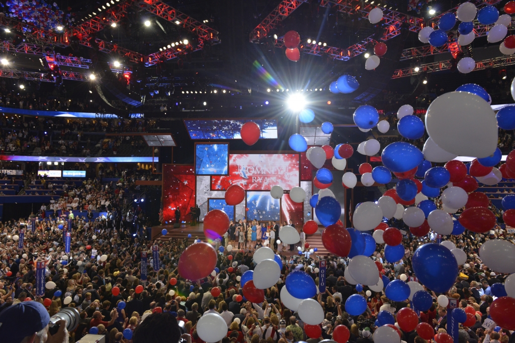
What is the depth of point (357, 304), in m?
4.055
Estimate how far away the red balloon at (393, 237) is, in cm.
417.2
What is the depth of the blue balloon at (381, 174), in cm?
450.4
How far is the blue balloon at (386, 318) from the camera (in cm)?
404.7
